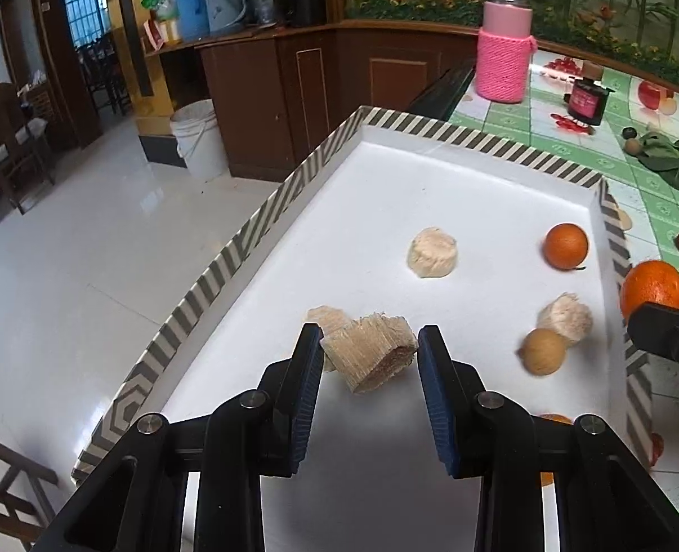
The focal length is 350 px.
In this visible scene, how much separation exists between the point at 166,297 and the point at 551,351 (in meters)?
1.315

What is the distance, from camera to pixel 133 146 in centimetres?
224.0

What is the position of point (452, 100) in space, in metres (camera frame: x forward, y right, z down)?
(0.392, 0.145, -0.227)

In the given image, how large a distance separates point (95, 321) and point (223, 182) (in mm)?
941

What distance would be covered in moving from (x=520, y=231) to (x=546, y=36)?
1214mm

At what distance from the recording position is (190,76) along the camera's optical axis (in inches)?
61.52

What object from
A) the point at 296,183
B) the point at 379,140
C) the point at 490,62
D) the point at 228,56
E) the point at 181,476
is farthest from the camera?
the point at 228,56

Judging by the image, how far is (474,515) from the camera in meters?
0.115

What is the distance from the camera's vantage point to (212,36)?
44.74 inches

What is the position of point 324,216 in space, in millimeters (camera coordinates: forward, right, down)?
(236, -10, -41)

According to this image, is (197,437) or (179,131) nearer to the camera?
(197,437)

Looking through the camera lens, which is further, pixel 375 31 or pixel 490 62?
pixel 375 31

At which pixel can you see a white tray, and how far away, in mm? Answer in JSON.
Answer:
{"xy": [430, 178], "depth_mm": 264}

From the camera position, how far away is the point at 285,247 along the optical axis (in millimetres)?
216

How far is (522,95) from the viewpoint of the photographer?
1.309 feet

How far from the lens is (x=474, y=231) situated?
22.6cm

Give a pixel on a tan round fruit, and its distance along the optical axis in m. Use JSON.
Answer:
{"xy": [544, 351], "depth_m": 0.144}

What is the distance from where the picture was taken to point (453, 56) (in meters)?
1.026

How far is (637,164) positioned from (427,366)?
41.8cm
